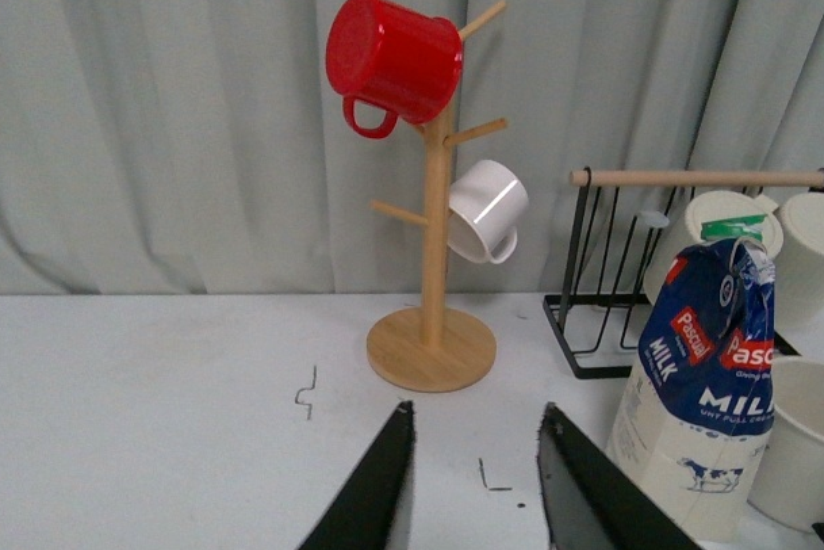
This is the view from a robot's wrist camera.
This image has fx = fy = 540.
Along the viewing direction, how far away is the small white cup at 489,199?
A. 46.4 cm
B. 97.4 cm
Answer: A.
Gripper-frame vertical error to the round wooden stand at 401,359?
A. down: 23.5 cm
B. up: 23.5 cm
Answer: A.
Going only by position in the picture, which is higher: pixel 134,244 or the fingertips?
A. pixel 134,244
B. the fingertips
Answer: A.
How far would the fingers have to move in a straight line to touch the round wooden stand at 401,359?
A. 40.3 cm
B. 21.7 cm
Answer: A.
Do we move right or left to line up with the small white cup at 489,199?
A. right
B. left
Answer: A.
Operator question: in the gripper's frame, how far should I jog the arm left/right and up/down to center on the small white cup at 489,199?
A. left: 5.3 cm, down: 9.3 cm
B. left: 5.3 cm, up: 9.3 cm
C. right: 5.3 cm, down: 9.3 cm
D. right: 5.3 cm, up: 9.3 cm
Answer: C.
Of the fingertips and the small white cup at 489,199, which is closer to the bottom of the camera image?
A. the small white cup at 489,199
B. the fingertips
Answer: B.
